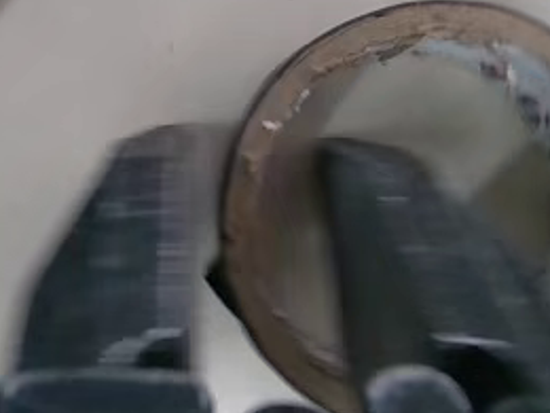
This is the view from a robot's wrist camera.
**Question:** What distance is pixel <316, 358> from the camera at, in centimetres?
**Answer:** 9.7 centimetres

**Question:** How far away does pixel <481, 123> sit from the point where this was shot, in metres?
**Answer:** 0.112 metres

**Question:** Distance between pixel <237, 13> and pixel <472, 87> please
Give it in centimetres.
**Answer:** 3.3 centimetres

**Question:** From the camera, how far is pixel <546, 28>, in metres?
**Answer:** 0.098 metres

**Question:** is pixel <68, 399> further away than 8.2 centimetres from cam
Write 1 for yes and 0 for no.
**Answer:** 0

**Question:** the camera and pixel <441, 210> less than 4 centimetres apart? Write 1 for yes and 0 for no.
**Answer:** 0

